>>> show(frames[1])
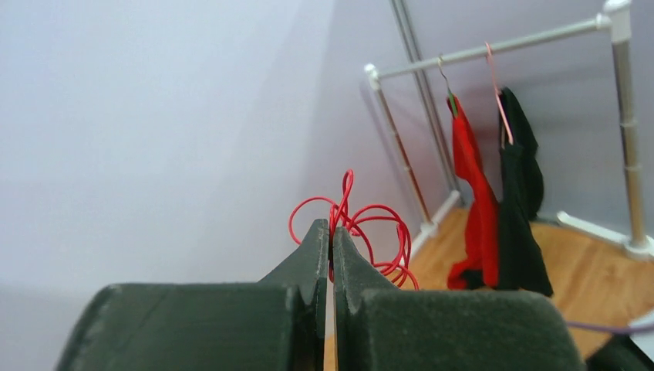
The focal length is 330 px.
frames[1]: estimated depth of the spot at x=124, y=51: 548mm.
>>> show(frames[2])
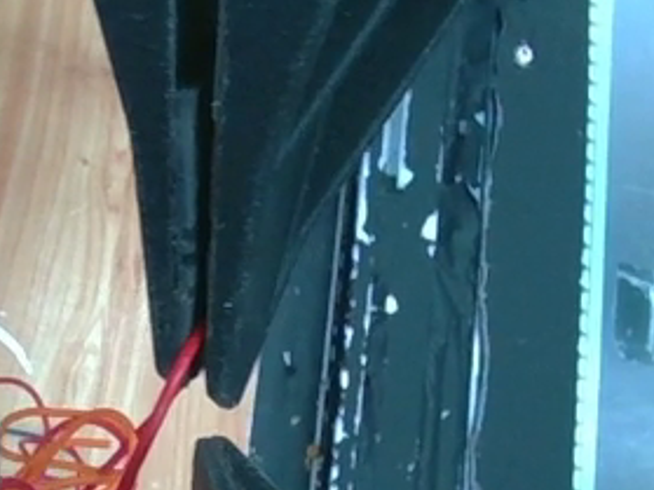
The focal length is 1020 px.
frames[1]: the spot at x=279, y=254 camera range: 784mm.
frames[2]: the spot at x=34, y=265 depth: 410mm.
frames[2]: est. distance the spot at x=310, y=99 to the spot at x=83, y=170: 308mm.
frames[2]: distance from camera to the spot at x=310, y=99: 140mm.
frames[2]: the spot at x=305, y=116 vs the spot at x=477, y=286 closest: The spot at x=305, y=116.
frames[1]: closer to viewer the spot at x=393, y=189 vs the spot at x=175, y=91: The spot at x=175, y=91.
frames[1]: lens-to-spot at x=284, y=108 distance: 747mm.
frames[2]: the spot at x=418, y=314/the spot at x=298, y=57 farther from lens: The spot at x=418, y=314.
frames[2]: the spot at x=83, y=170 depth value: 430mm.
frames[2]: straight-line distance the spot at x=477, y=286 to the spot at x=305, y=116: 365mm.
